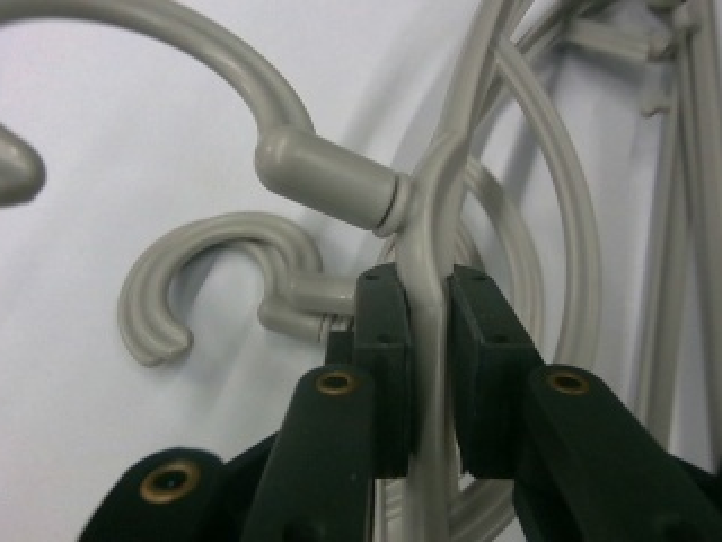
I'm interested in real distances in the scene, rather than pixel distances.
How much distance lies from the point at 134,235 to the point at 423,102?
0.134 metres

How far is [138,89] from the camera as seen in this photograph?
0.227 metres

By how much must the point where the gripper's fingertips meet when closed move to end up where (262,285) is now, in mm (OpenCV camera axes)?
(-52, -2, 77)

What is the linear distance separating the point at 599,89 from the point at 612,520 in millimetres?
211

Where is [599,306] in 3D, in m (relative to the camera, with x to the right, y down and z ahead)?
(0.077, 0.011, 0.155)

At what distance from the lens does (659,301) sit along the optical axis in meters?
0.177

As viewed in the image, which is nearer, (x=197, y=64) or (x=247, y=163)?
(x=247, y=163)

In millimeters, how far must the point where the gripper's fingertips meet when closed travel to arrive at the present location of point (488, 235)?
88

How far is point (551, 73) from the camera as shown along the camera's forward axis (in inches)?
8.46

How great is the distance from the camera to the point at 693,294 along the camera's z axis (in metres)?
0.176

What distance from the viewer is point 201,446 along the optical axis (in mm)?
171

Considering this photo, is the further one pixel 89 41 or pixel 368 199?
pixel 89 41

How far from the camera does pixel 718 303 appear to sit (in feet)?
0.562

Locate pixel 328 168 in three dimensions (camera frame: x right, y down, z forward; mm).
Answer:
(-6, -18, 86)

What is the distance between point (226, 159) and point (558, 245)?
141mm

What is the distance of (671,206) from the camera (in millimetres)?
188

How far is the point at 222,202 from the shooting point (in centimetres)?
20.4

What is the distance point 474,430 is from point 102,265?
175 millimetres

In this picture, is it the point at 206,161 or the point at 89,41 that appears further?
the point at 89,41

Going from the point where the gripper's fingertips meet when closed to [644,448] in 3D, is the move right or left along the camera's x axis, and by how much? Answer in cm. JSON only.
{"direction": "right", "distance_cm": 1.9}

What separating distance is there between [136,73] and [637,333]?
242 millimetres

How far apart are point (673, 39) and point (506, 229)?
0.382 feet

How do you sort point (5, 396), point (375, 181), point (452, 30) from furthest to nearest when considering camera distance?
point (452, 30) → point (5, 396) → point (375, 181)

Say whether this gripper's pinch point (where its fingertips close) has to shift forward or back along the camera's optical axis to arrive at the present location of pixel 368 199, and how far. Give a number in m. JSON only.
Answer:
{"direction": "back", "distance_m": 0.022}

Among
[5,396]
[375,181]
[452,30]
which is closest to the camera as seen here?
[375,181]

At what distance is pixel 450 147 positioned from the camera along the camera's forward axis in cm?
10.3

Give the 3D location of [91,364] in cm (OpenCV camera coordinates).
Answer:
(-9.9, 3.4, 18.3)
